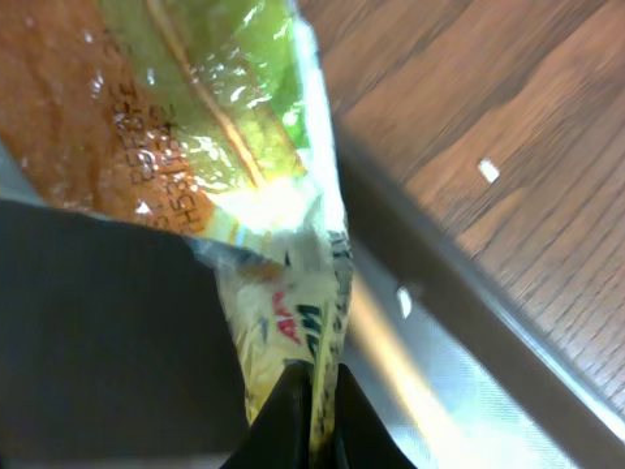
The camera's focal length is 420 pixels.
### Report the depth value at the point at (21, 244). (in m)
about 0.109 meters

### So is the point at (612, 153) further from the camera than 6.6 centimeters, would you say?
yes

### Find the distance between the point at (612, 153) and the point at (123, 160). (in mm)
about 131 millimeters

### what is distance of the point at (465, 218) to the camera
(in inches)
about 4.4 inches

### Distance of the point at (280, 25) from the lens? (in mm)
about 109 millimeters

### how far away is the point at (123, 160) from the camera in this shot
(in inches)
about 4.2 inches

